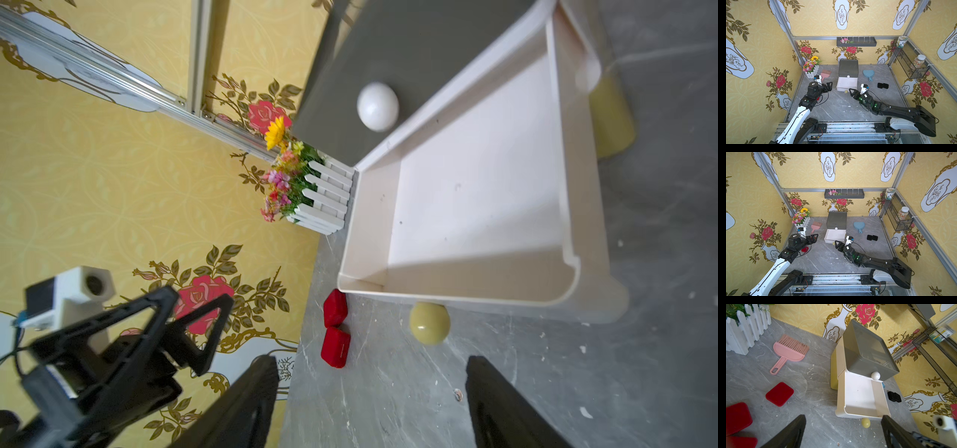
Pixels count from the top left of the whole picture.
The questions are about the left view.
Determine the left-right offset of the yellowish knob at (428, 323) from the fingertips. From here, 4.2 cm to the right.
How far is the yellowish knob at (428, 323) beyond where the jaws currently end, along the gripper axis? Still 6.4 cm.
